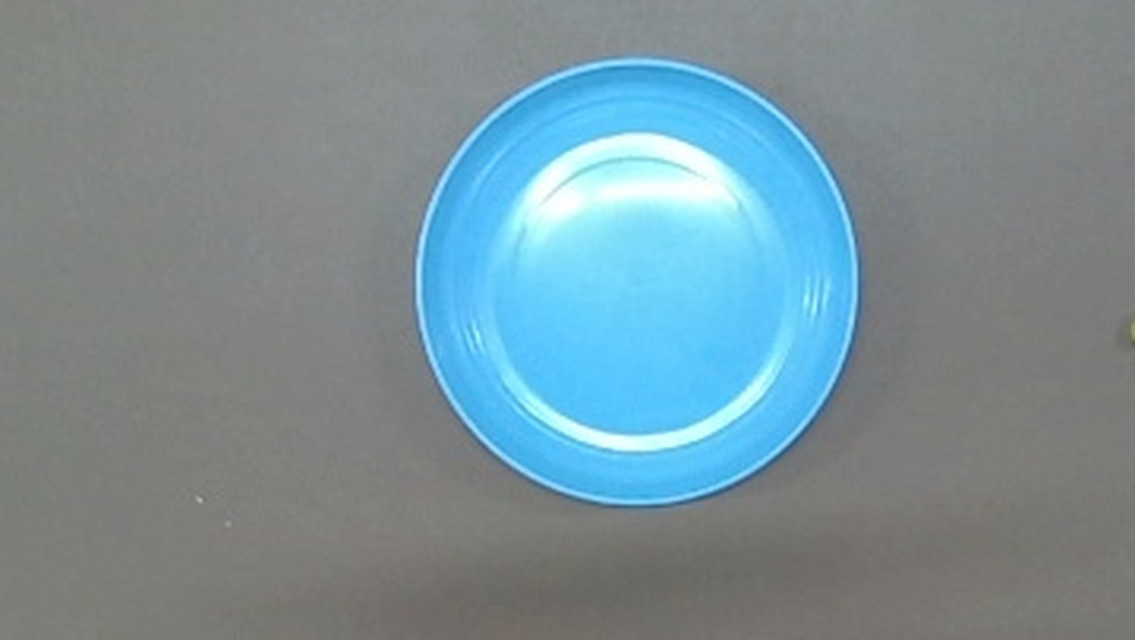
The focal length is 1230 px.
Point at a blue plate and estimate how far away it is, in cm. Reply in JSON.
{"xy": [641, 272], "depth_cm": 56.2}
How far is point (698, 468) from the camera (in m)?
0.56
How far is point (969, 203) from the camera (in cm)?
56.0
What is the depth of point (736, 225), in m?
0.56
